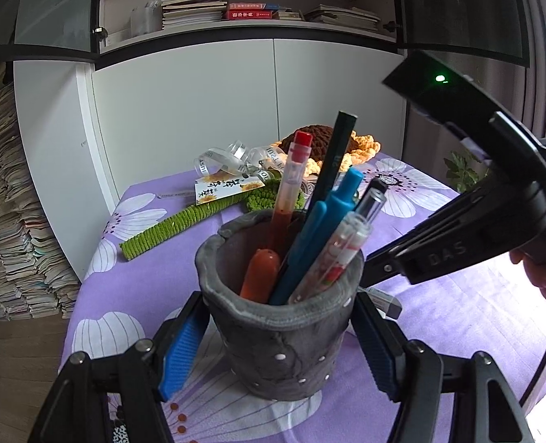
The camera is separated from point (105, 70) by 0.460 meters.
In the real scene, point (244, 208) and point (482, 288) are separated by 0.304 meters, point to point.
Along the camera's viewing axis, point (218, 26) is 0.517 meters out.
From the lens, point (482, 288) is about 0.177 meters away.
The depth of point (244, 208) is 0.334 meters.
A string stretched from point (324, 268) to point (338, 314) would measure 0.019 meters.
